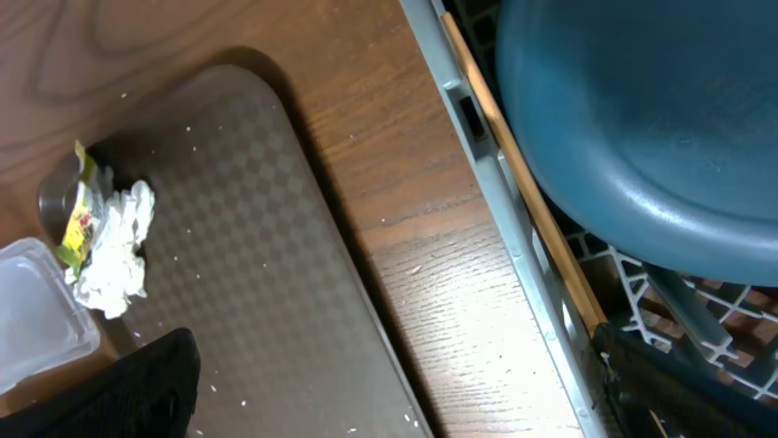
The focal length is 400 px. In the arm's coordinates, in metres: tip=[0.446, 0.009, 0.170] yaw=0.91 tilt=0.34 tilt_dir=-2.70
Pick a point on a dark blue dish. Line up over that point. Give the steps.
Dark blue dish: at (644, 122)
Where the gripper would land: (468, 199)
Gap right in the image ≈ 0.067 m
Gap up in the image ≈ 0.055 m
Image right, in the arm's axes = (cos(yaw), sin(yaw)) = (cos(0.91), sin(0.91)) = (0.614, 0.790)
Image up, in the arm's axes = (-sin(yaw), cos(yaw)) = (-0.790, 0.614)
Move = gap right · image right + gap up · image up = 0.067 · (0.614, 0.790) + 0.055 · (-0.790, 0.614) = (-0.002, 0.087) m
Target = tip + move = (0.446, 0.009) + (-0.002, 0.087) = (0.444, 0.096) m
Distance to move = √((-0.002)² + 0.087²) = 0.087 m
Lined up before the move (within 0.02 m)? 0.087 ≥ 0.02, so no
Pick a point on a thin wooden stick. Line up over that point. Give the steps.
Thin wooden stick: at (535, 206)
Where the gripper would land: (468, 199)
Gap right in the image ≈ 0.037 m
Gap up in the image ≈ 0.016 m
Image right, in the arm's axes = (cos(yaw), sin(yaw)) = (cos(0.91), sin(0.91)) = (0.614, 0.790)
Image up, in the arm's axes = (-sin(yaw), cos(yaw)) = (-0.790, 0.614)
Move = gap right · image right + gap up · image up = 0.037 · (0.614, 0.790) + 0.016 · (-0.790, 0.614) = (0.010, 0.039) m
Target = tip + move = (0.446, 0.009) + (0.010, 0.039) = (0.456, 0.048) m
Distance to move = √(0.010² + 0.039²) = 0.040 m
Lined up before the move (within 0.02 m)? 0.040 ≥ 0.02, so no
